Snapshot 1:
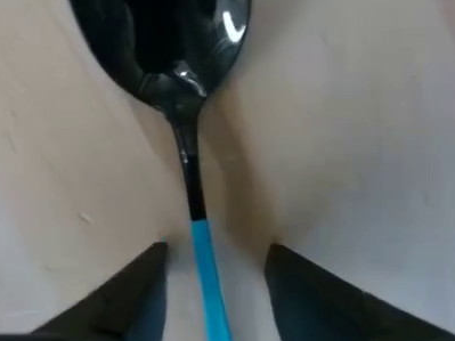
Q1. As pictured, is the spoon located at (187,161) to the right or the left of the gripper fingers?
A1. left

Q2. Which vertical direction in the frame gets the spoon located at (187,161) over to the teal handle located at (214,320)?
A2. down

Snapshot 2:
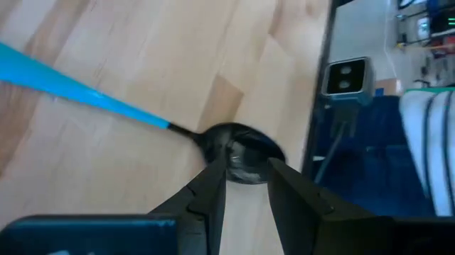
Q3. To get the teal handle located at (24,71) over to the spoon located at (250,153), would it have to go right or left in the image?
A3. right

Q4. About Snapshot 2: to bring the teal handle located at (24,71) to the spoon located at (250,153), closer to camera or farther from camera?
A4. farther

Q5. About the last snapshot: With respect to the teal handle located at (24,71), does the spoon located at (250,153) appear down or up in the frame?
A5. down

